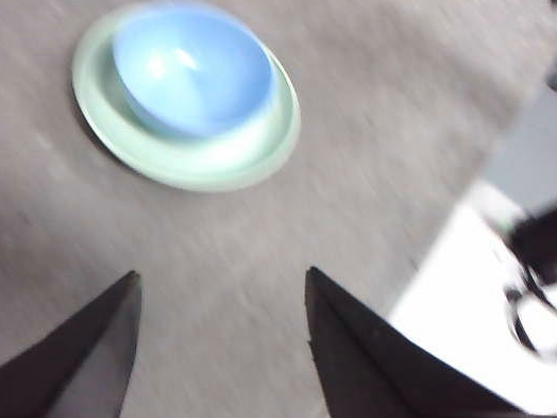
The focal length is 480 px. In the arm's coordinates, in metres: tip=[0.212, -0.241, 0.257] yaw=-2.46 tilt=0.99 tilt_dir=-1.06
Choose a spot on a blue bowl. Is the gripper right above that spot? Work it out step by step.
Blue bowl: pixel (197, 71)
Where the gripper would land: (133, 416)
Gap right in the picture ≈ 0.026 m
Gap up in the picture ≈ 0.286 m
Picture right, in the arm's axes = (cos(yaw), sin(yaw)) = (cos(-2.46), sin(-2.46)) = (-0.777, -0.630)
Picture up, in the arm's axes = (-sin(yaw), cos(yaw)) = (0.630, -0.777)
Move = gap right × picture right + gap up × picture up = 0.026 × (-0.777, -0.630) + 0.286 × (0.630, -0.777) = (0.160, -0.239) m
Goal = tip + move = (0.212, -0.241) + (0.160, -0.239) = (0.372, -0.480) m
Length of the move = √(0.160² + (-0.239)²) = 0.288 m
Lined up (within 0.02 m)? 0.288 ≥ 0.02, so no
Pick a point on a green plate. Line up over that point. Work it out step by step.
Green plate: pixel (234, 161)
Where the gripper would land: (133, 416)
Gap right in the picture ≈ 0.066 m
Gap up in the picture ≈ 0.202 m
Picture right, in the arm's axes = (cos(yaw), sin(yaw)) = (cos(-2.46), sin(-2.46)) = (-0.777, -0.630)
Picture up, in the arm's axes = (-sin(yaw), cos(yaw)) = (0.630, -0.777)
Move = gap right × picture right + gap up × picture up = 0.066 × (-0.777, -0.630) + 0.202 × (0.630, -0.777) = (0.076, -0.199) m
Goal = tip + move = (0.212, -0.241) + (0.076, -0.199) = (0.288, -0.440) m
Length of the move = √(0.076² + (-0.199)²) = 0.213 m
Lined up to begin with (within 0.02 m)? 0.213 ≥ 0.02, so no
